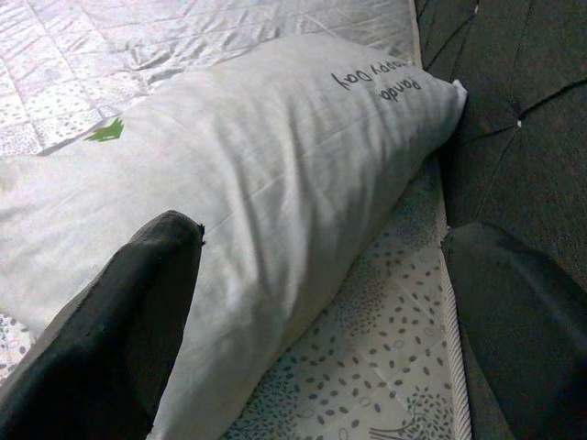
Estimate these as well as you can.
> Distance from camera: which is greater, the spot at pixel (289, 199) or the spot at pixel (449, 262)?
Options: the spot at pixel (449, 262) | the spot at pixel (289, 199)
the spot at pixel (289, 199)
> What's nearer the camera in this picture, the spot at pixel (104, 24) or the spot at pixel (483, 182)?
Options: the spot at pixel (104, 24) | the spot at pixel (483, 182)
the spot at pixel (483, 182)
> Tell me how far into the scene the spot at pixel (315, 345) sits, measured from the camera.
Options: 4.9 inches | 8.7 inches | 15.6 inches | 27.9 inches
15.6 inches
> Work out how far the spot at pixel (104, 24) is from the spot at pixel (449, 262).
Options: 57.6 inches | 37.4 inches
37.4 inches
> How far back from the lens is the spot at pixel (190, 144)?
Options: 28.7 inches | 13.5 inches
13.5 inches
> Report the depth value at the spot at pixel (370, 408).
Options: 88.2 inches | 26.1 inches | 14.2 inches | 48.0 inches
14.2 inches
